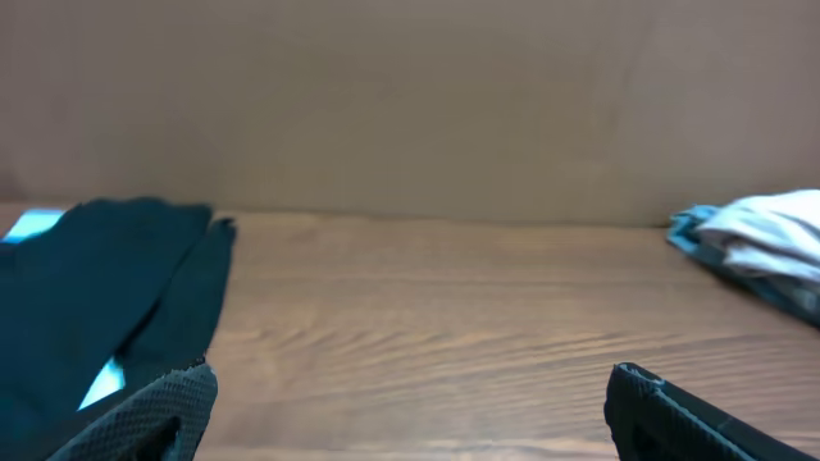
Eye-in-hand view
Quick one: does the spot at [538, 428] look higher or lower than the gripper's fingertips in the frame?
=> Lower
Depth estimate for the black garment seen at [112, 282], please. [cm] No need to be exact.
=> 40 cm
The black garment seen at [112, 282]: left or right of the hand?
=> Left
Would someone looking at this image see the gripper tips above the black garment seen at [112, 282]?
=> No
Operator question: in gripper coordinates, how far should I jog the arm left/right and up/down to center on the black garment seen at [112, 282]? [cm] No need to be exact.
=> 29 cm left, 15 cm down
